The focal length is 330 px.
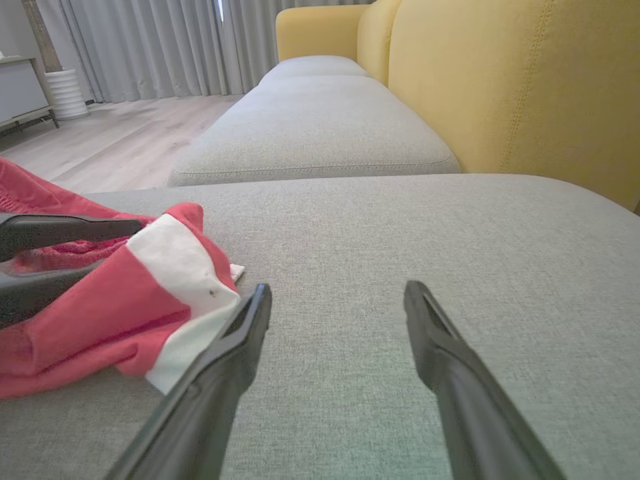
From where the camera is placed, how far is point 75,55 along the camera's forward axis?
323.6 centimetres

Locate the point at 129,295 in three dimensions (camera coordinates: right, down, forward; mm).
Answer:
(-97, 28, 167)

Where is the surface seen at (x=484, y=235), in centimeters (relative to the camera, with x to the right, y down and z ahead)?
(14.4, -0.4, 28.2)

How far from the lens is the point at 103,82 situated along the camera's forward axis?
342.6cm

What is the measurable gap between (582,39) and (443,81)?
35.0cm

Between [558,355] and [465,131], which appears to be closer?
[558,355]

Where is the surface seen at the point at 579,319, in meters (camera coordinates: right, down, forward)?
(0.166, 0.050, 0.197)

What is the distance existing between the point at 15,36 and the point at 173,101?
120.2 cm

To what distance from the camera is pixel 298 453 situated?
0.142m

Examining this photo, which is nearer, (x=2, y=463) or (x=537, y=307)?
(x=2, y=463)

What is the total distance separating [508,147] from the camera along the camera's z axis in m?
0.545

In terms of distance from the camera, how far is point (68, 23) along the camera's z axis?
3.150 meters

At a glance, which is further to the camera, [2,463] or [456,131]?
[456,131]

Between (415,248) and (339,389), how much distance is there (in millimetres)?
141

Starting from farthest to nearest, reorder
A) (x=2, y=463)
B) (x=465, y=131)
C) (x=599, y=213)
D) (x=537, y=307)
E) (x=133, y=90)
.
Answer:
(x=133, y=90) → (x=465, y=131) → (x=599, y=213) → (x=537, y=307) → (x=2, y=463)

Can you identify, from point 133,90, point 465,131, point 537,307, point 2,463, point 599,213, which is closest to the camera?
point 2,463

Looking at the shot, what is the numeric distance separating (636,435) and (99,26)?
430.4 cm

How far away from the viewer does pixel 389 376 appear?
17.0cm

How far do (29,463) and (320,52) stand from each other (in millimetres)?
2842

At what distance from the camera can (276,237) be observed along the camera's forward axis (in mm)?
284

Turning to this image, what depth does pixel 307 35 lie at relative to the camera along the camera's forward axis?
2.517 meters

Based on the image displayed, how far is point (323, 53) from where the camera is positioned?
8.367 feet

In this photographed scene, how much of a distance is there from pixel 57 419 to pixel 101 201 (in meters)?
0.296
